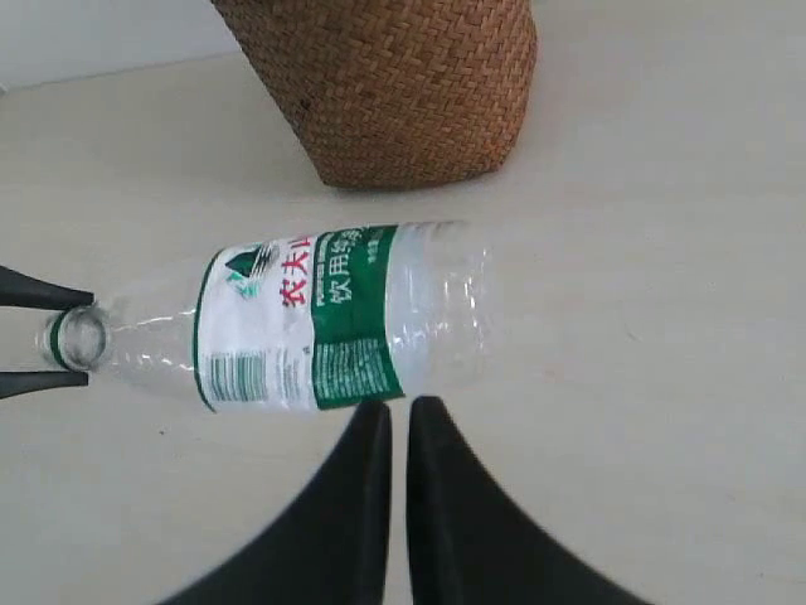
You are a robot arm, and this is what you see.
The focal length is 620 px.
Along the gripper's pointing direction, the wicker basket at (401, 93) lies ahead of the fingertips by 13 inches.
